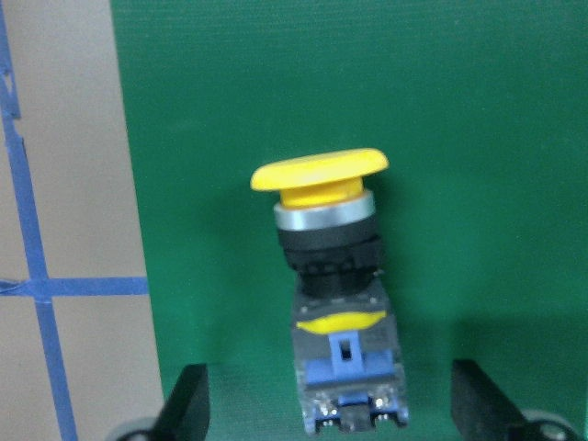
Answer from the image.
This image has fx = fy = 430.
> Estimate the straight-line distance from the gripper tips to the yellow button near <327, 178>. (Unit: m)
0.080
